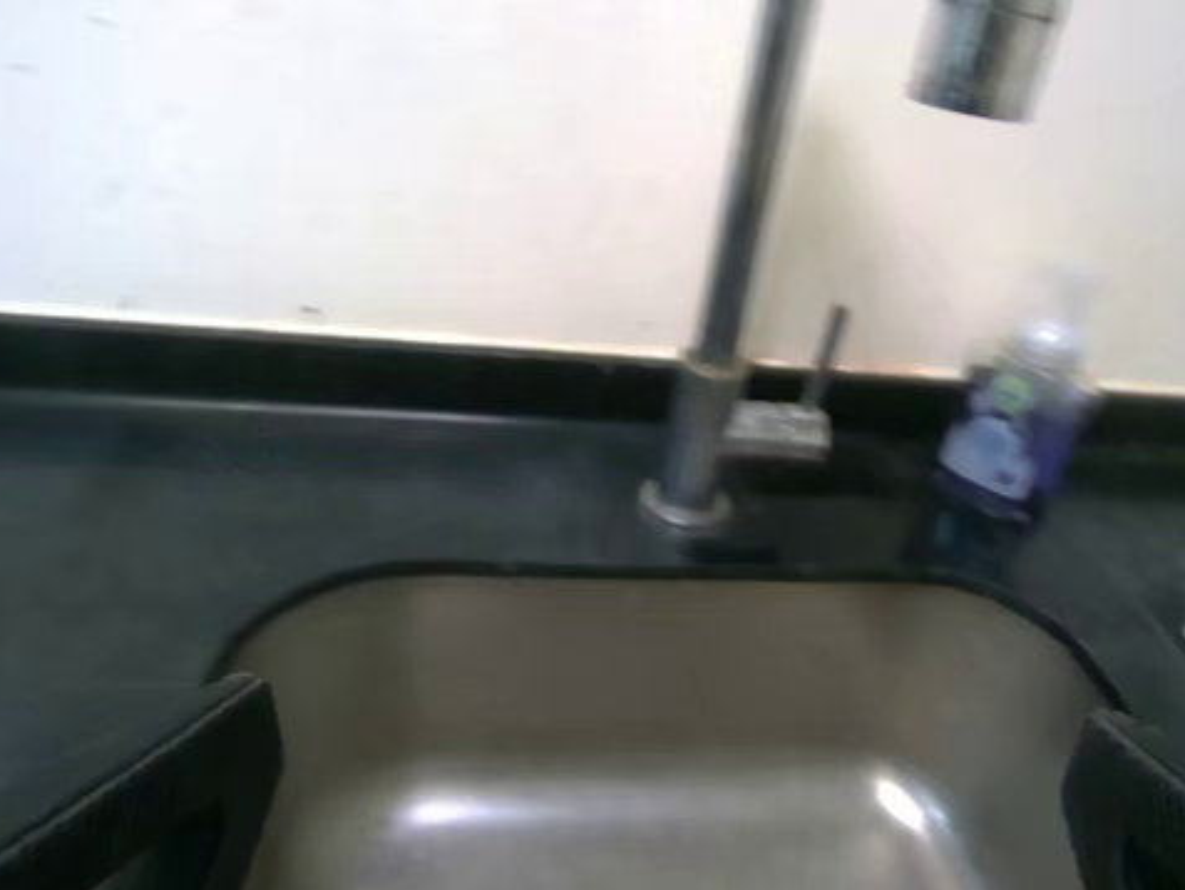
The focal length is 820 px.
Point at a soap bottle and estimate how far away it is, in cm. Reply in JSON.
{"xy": [1009, 438], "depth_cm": 49.3}
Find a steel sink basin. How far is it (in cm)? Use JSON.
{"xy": [585, 737], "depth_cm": 49.6}
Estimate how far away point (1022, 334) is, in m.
0.473
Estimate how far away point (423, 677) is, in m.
0.449
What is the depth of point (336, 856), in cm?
45.1
